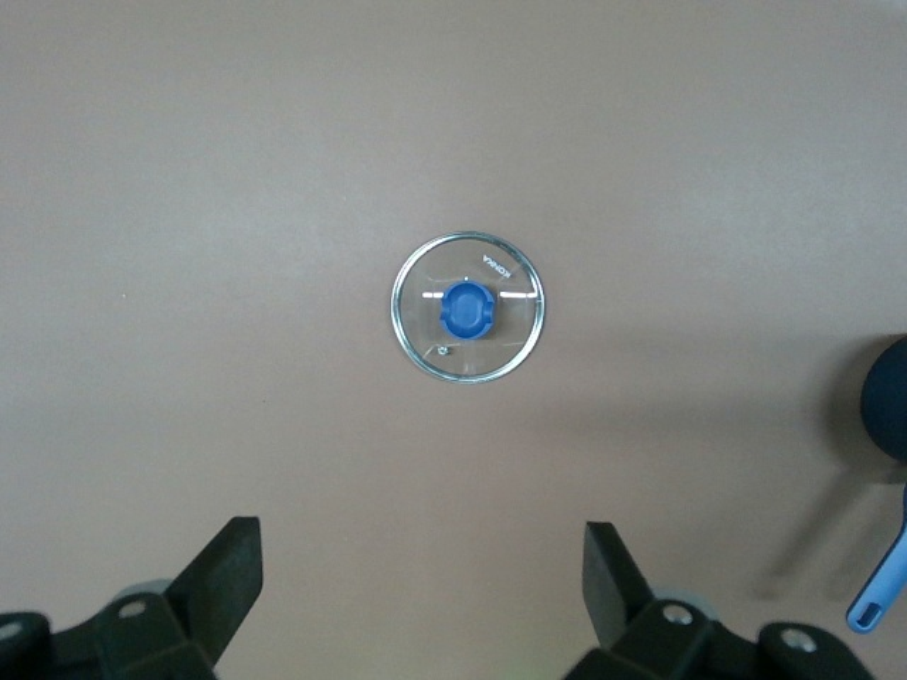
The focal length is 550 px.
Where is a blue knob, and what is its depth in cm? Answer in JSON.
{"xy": [468, 303], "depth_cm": 56.7}
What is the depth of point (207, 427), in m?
0.659
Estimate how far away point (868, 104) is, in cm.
58.4
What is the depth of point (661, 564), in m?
0.656
